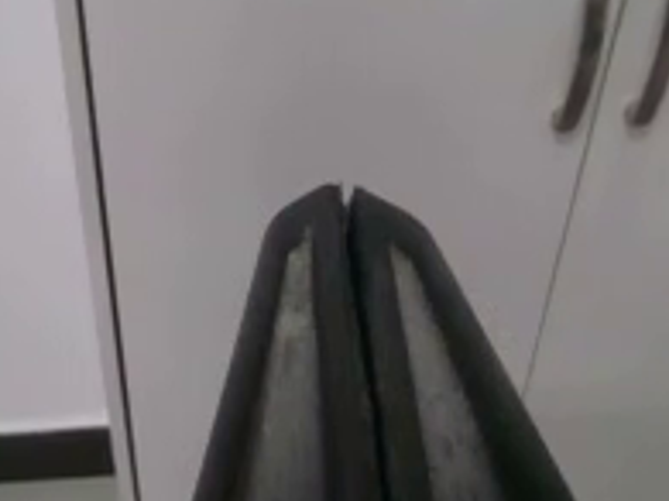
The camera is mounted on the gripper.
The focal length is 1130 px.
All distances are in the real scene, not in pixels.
distance the spot at pixel (540, 276) to the spot at pixel (200, 22): 24.9 cm
distance the spot at pixel (602, 138) to the spot at pixel (97, 410): 64.4 cm
distance the spot at pixel (32, 49) to the spot at pixel (382, 149): 35.1 cm
the spot at pixel (382, 149) camera distance: 54.6 cm
